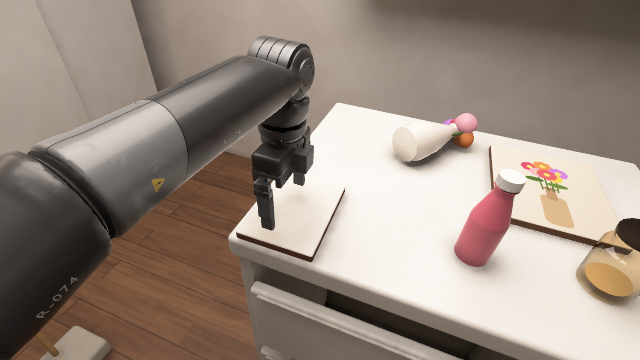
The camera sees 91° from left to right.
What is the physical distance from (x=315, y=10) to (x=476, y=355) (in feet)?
6.312

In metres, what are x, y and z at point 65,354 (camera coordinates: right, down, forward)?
(-1.097, 0.752, 1.355)

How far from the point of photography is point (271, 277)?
0.707m

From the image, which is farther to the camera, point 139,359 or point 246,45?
point 246,45

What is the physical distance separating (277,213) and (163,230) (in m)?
1.758

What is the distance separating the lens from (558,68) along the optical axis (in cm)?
154.5

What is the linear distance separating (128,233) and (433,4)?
2.206m

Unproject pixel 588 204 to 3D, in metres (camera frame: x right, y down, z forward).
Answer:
(0.532, 0.049, 0.622)

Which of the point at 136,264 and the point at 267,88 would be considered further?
the point at 136,264

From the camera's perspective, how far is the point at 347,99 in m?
2.049

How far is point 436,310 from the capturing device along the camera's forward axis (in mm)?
455

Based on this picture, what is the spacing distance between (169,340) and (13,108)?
1401 mm

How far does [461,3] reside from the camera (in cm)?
153.5

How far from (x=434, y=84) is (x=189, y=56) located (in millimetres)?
1729

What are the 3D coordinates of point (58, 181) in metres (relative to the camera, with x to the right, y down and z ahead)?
(-0.149, 0.001, 0.179)

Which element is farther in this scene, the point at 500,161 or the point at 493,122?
the point at 493,122

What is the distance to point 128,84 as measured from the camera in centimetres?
217.1

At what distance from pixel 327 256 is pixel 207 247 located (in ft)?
5.297

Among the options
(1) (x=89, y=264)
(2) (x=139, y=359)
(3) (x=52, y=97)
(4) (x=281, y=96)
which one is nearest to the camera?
(1) (x=89, y=264)

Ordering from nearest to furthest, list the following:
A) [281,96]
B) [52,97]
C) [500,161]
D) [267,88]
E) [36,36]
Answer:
[267,88]
[281,96]
[500,161]
[36,36]
[52,97]

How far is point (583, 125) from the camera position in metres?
1.648

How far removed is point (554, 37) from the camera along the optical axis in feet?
4.860

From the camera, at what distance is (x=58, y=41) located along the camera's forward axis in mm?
1709
